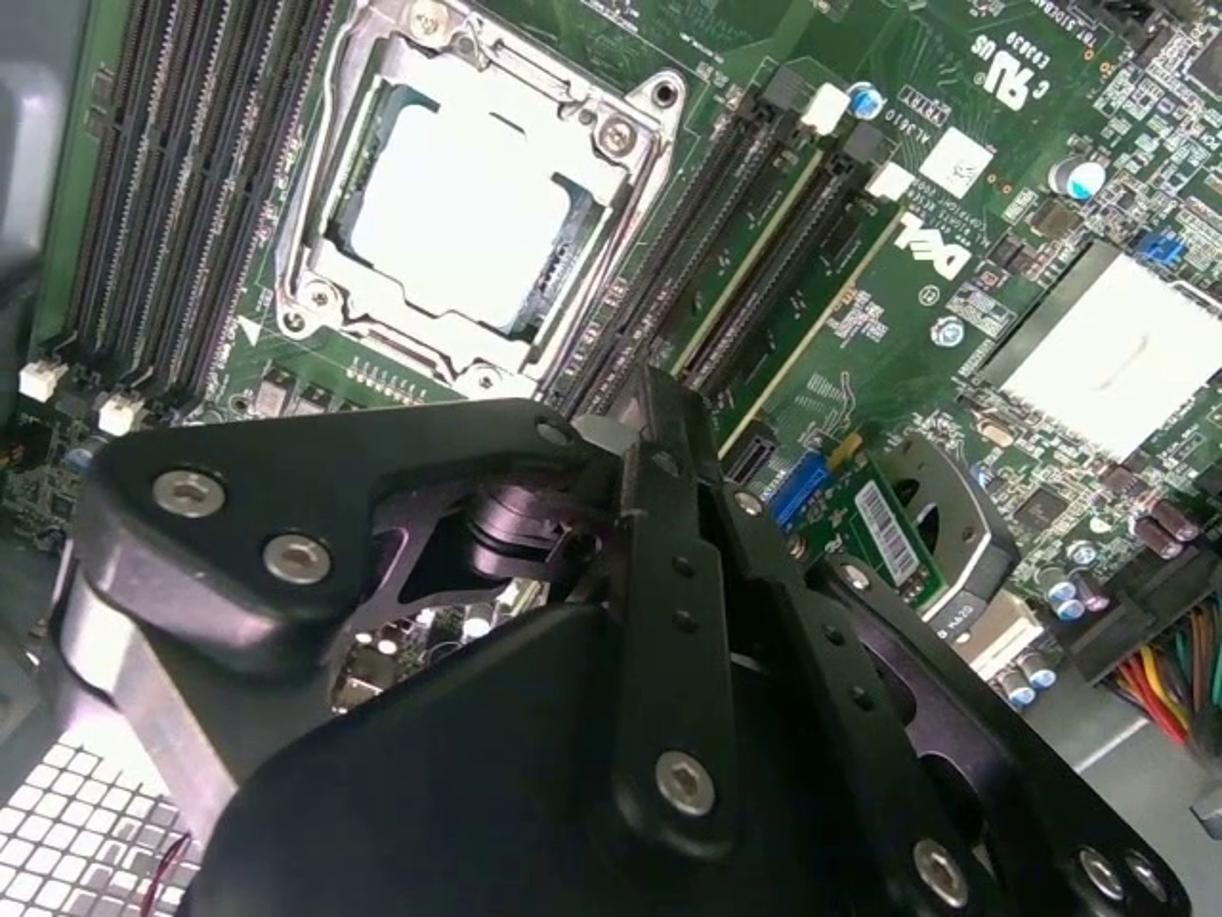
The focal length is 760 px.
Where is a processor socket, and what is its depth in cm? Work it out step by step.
Location: (482, 186)
Edge pixels: (418, 372), (525, 41)
Apparent size = √((525 − 418)² + (372 − 41)²) = 348 px
Actual size ≈ 8.4 cm
Depth = focal length × actual size ÷ apparent size = 760 × 8.4 ÷ 348 = 18.3 cm
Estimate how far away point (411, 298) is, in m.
0.19
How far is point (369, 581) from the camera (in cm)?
7.6
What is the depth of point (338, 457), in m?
0.09
